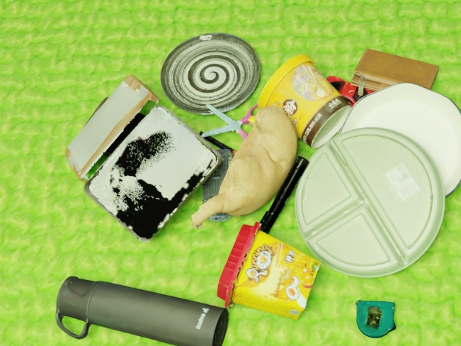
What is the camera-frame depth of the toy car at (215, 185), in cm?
104.1
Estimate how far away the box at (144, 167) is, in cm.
101.2
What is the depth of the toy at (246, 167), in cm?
97.9
